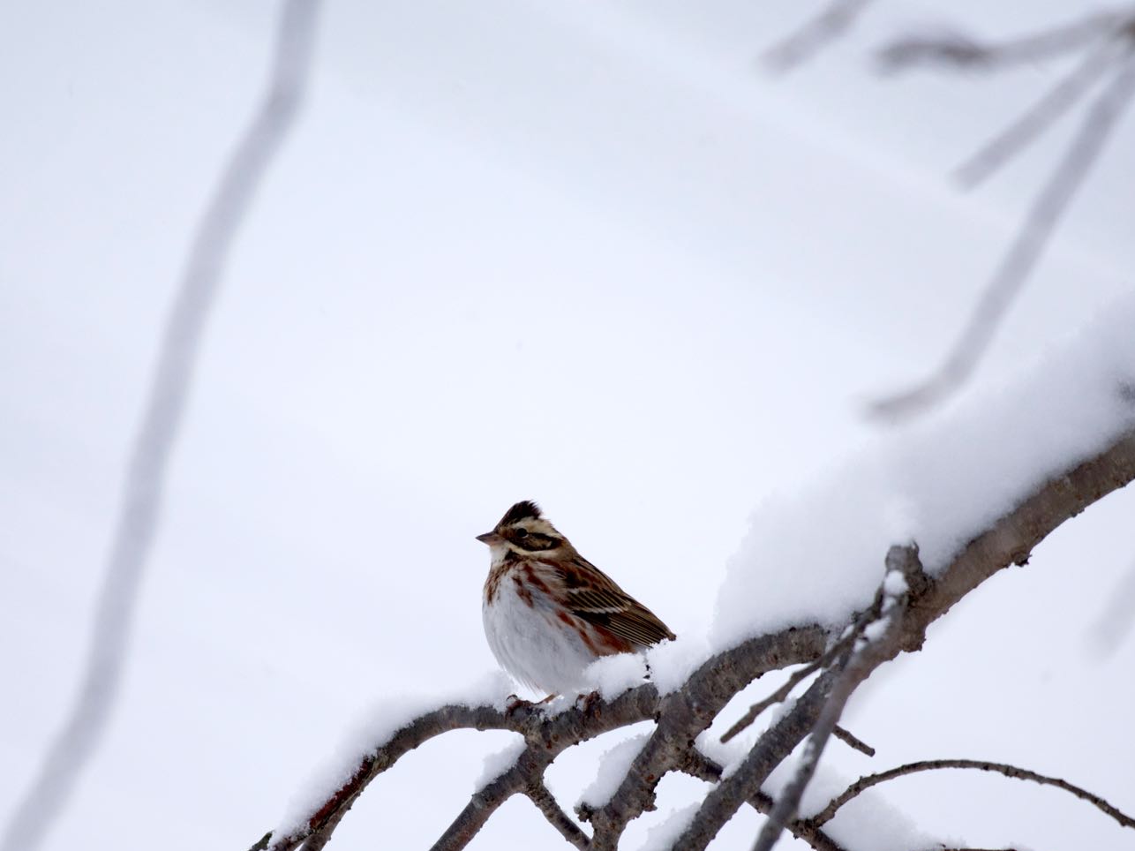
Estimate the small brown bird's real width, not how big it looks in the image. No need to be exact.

7cm

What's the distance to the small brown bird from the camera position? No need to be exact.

89cm

